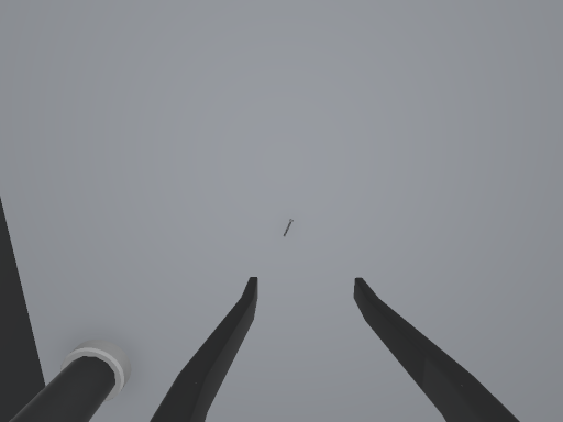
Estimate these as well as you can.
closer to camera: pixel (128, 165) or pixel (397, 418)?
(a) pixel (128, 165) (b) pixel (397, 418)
(a)

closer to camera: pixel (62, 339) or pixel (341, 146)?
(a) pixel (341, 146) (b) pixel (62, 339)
(a)

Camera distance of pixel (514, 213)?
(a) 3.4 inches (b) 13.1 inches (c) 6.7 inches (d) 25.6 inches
(b)

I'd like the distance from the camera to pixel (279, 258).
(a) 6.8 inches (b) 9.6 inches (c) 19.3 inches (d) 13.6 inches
(d)

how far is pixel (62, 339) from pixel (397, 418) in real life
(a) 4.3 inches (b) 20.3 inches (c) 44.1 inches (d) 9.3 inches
(b)

